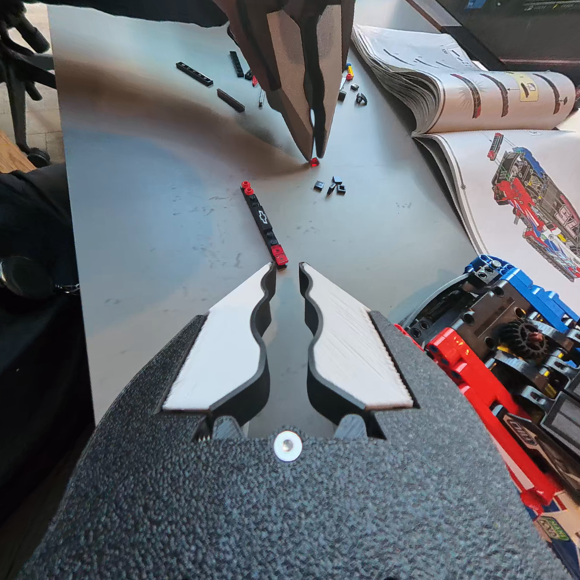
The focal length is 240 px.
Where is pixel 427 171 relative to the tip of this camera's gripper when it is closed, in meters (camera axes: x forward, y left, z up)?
(0.111, -0.150, 0.115)

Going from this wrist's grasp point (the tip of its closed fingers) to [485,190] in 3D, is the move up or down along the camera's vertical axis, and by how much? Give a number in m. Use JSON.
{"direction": "up", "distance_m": 0.085}

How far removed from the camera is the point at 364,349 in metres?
0.08

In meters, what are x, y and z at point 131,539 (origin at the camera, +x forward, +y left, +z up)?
(0.040, 0.026, -0.041)

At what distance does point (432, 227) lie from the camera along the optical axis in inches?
9.10

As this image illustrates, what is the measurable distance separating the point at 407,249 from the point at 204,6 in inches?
11.04

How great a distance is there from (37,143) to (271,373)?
152.8 cm

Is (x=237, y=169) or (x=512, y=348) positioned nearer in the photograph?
(x=512, y=348)

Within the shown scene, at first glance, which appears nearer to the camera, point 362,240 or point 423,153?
point 362,240

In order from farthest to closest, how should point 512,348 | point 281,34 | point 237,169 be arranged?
point 237,169 > point 281,34 > point 512,348

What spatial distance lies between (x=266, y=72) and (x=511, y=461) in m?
0.28

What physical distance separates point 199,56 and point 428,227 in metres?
0.33

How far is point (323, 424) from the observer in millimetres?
150

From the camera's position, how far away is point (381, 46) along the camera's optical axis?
13.29 inches

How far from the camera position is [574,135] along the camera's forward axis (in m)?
0.28

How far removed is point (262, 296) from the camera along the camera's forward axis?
105 millimetres

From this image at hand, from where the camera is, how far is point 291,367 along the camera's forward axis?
0.528 ft

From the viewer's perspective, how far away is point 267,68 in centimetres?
18.2

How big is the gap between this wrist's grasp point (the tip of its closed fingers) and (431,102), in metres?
0.26

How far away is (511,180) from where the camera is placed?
0.25 meters

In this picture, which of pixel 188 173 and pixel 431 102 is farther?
pixel 431 102

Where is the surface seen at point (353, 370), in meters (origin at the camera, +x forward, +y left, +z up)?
(0.073, -0.019, -0.024)

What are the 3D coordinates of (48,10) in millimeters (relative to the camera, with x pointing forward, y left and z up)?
(280, 277, 322)

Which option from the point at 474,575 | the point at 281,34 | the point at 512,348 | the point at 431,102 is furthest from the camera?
the point at 431,102

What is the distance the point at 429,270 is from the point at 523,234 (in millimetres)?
119

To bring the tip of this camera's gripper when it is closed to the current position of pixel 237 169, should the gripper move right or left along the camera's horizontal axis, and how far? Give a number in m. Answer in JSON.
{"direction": "left", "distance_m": 0.048}

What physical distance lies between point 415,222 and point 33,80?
1477 millimetres
